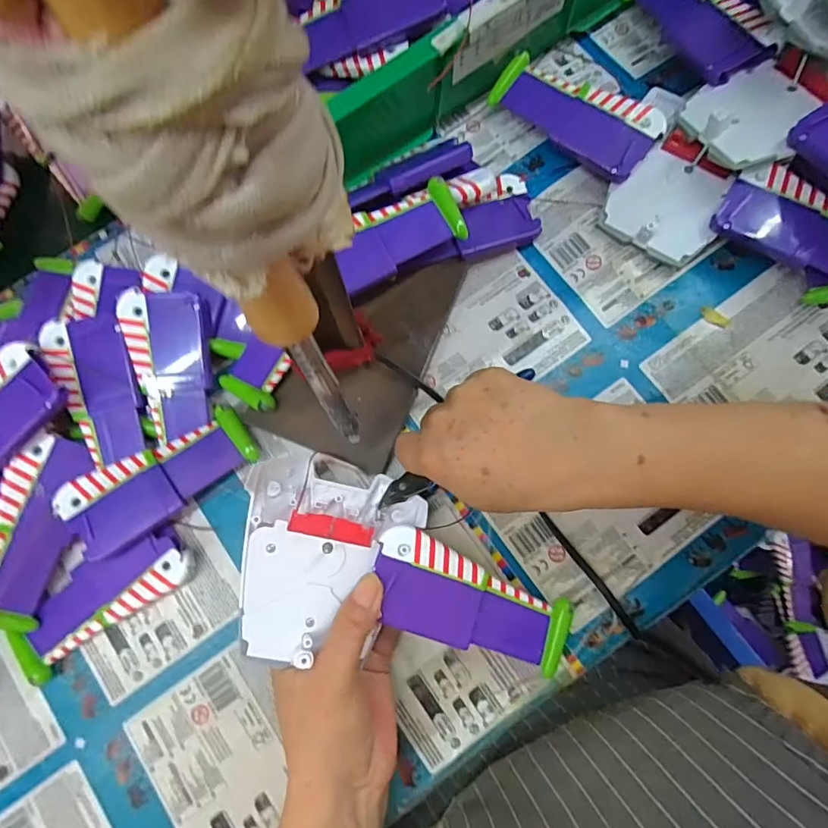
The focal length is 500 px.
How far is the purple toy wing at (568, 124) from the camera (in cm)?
36.3
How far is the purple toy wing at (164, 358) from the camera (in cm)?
33.5
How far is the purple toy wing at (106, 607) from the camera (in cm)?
32.1
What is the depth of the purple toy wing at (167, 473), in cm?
32.2
